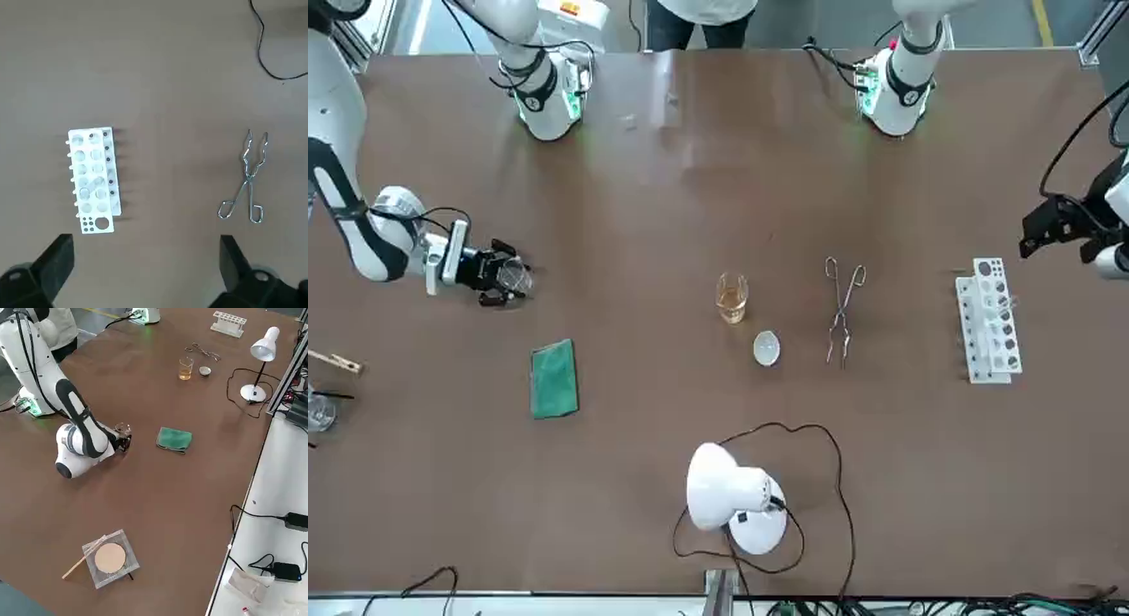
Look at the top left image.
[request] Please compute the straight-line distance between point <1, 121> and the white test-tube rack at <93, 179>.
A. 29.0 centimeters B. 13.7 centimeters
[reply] A
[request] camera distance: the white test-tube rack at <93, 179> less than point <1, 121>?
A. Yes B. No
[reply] A
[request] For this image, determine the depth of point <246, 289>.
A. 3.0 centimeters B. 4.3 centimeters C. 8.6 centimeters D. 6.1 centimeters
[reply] C
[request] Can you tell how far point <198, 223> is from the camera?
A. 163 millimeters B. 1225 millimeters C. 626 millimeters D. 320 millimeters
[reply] C
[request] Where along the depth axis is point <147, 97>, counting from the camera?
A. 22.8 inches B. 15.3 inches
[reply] A
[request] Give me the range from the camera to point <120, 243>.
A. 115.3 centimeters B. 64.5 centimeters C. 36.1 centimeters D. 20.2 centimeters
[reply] B
